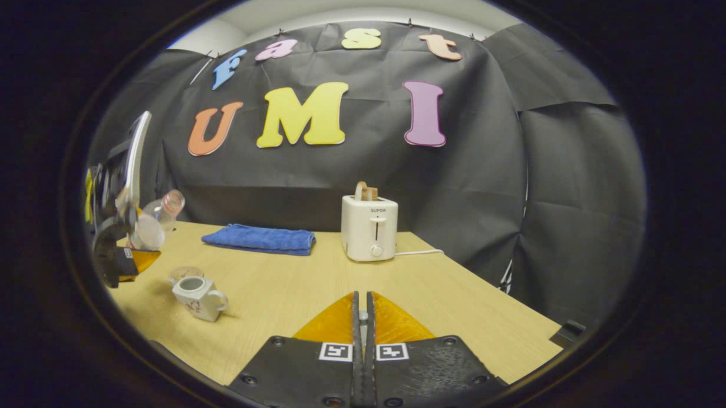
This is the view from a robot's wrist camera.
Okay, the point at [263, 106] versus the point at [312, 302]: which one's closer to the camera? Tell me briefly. The point at [312, 302] is closer to the camera.
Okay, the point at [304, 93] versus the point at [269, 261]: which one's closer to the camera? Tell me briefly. The point at [269, 261] is closer to the camera.
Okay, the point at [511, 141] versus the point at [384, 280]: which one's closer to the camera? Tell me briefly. The point at [384, 280] is closer to the camera.
